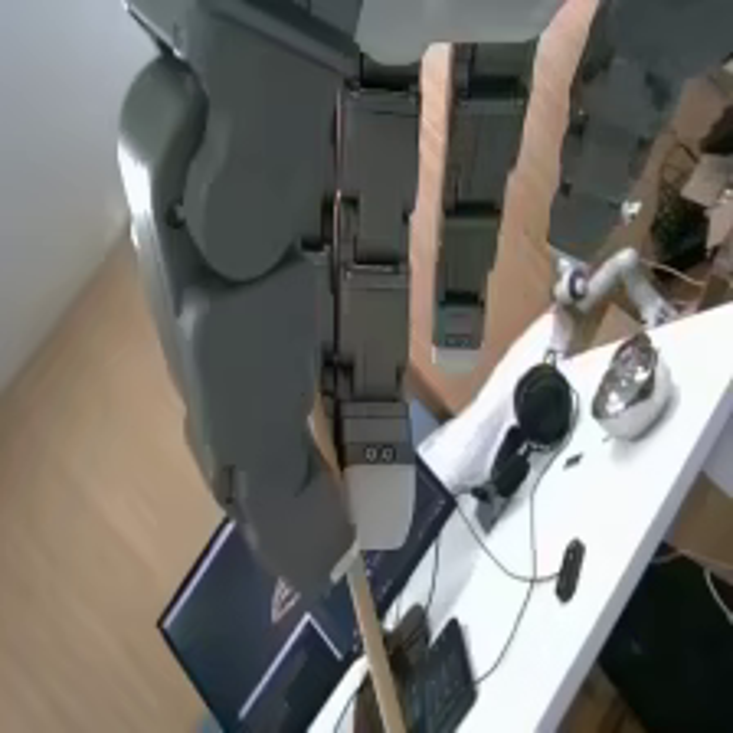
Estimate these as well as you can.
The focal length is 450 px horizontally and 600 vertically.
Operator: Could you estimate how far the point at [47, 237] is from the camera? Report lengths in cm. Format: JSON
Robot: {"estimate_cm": 218.7}
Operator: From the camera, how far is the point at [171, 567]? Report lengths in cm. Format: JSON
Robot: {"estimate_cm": 248.9}
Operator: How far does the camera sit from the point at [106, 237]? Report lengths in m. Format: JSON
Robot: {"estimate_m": 2.509}
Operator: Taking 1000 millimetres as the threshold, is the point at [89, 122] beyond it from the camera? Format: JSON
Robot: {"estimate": true}
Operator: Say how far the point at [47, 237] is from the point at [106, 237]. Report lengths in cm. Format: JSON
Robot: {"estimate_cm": 34.4}
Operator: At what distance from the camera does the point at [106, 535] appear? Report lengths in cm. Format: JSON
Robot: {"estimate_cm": 249.2}
